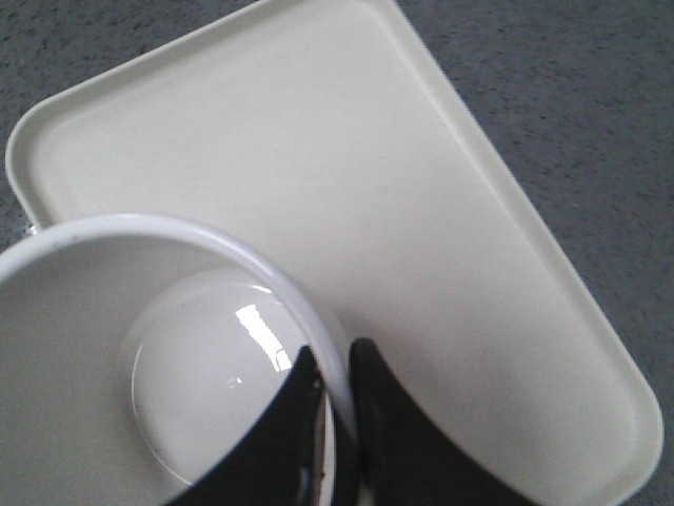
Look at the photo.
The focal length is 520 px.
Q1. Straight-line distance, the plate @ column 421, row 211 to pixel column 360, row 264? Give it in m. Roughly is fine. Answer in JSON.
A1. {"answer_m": 0.04}

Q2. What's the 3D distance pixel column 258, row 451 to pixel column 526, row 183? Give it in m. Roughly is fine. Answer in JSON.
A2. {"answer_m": 0.26}

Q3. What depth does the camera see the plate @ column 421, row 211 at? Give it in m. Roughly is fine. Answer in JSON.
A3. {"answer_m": 0.28}

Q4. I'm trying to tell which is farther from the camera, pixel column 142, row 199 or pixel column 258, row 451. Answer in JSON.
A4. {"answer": "pixel column 142, row 199"}

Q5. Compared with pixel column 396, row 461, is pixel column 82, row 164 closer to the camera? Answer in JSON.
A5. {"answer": false}

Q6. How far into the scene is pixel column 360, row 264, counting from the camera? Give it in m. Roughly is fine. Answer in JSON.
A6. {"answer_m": 0.27}

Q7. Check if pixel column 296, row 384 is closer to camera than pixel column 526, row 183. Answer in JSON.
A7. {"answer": true}

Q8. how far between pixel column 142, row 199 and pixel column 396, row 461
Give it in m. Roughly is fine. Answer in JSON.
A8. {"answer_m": 0.23}

